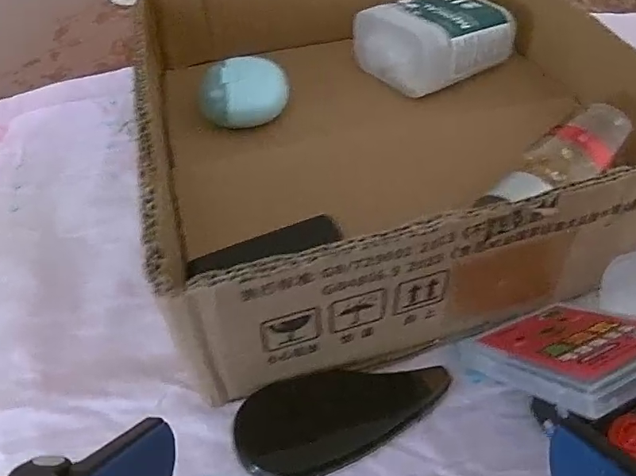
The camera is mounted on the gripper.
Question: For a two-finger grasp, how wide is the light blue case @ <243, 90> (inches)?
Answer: 2.0in

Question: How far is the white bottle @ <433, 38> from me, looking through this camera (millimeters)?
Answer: 308mm

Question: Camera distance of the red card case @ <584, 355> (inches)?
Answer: 7.3in

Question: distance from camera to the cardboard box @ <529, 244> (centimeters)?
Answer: 21.1cm

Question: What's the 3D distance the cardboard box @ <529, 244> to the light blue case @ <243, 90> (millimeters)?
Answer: 180mm

